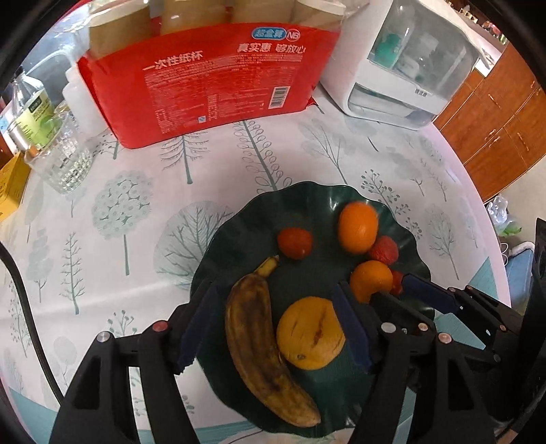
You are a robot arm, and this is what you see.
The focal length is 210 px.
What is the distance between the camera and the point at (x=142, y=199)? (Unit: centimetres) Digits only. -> 19.2
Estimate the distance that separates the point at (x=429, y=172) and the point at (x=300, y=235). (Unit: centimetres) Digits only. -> 30.1
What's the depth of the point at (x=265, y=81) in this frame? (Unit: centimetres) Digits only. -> 19.4
